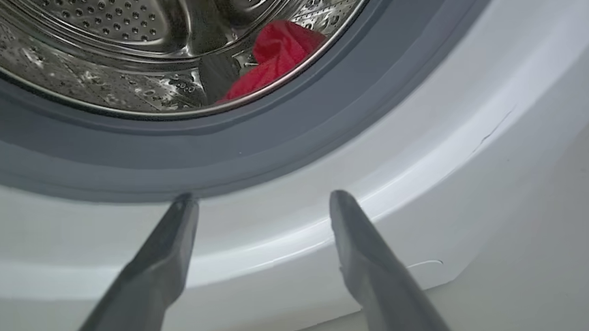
1. Is distance camera to point <146, 1> smaller than 920 mm? Return a boolean.
True
2. Is distance camera to point <277, 225> smaller than 500 mm? Return a boolean.
True
3. Is distance camera to point <471, 278> smaller than 1000 mm? Return a boolean.
True
